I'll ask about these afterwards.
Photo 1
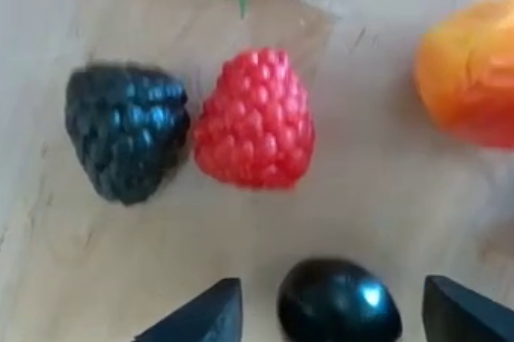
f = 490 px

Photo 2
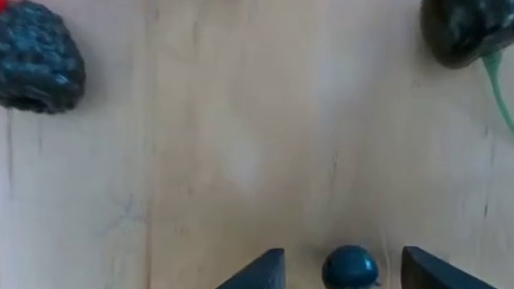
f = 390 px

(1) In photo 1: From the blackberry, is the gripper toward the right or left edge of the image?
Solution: right
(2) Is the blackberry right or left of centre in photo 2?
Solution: left
